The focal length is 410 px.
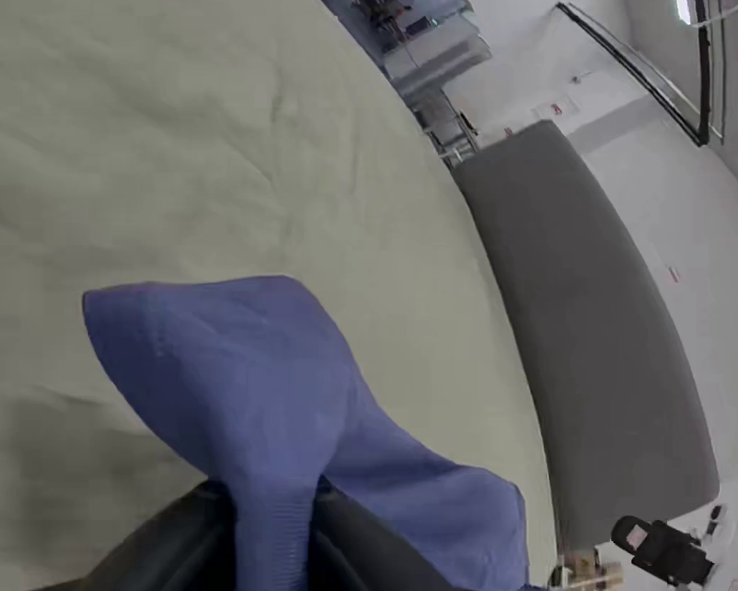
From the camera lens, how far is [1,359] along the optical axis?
9.1cm

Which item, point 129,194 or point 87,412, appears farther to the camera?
point 129,194

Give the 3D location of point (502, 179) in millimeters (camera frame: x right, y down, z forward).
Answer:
(532, -438, 1506)

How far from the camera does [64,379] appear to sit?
0.110 meters

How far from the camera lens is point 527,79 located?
7.610 metres

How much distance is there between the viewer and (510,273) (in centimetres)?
134.7

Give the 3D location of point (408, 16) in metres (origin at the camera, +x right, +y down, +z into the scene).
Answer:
(1.040, -5.308, 6.719)

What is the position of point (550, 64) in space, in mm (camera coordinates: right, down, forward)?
(4092, -4726, 7308)

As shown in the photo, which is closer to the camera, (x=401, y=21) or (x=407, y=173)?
(x=407, y=173)

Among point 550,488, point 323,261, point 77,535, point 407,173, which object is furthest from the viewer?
point 550,488

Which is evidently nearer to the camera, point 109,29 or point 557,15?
point 109,29

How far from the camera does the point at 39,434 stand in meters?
0.095

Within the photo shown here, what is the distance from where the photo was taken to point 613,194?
696.2 centimetres

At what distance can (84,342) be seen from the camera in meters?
0.122

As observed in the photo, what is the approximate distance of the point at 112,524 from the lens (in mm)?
106

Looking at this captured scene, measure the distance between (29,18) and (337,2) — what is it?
6.619m

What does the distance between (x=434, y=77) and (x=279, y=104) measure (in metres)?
7.021

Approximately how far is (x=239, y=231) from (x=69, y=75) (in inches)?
5.29

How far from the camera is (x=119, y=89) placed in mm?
178

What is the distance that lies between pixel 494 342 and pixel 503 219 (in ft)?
2.234

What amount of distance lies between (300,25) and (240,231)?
0.567 metres

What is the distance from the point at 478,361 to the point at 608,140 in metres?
8.975

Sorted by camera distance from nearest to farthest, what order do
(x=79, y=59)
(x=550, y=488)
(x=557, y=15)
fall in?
1. (x=79, y=59)
2. (x=550, y=488)
3. (x=557, y=15)
